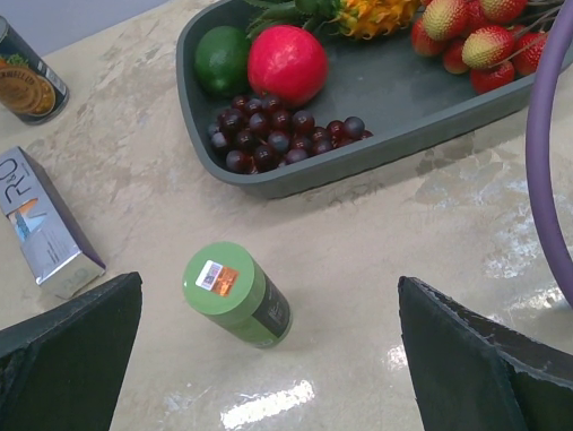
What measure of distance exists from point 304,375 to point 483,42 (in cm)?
30.6

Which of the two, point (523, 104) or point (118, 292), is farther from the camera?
point (523, 104)

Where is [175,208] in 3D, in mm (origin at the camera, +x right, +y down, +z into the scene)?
(-112, -7, 448)

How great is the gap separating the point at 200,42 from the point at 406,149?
0.243 metres

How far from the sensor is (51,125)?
0.557m

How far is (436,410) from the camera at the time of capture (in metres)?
0.111

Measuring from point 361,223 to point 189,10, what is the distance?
1.330ft

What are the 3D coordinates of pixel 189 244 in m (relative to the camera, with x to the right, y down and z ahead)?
(-0.093, 0.028, 0.424)

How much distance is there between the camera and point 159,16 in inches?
23.96

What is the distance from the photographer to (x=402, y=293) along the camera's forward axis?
144 mm

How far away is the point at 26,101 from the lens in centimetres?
52.9

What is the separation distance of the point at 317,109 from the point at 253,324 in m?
0.247

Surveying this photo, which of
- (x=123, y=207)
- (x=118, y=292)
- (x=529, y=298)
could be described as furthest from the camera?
(x=123, y=207)

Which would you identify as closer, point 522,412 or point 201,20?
point 522,412

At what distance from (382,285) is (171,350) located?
0.616ft

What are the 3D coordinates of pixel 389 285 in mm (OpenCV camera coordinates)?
(84, 57, 360)

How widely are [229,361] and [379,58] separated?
0.341m

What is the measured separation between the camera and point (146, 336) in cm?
39.1

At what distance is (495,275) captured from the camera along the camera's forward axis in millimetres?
343

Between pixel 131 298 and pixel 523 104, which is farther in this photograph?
pixel 523 104

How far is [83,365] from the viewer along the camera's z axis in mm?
105

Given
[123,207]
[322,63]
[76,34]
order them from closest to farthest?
[322,63], [123,207], [76,34]

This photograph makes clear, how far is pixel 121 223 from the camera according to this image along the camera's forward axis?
45.7cm
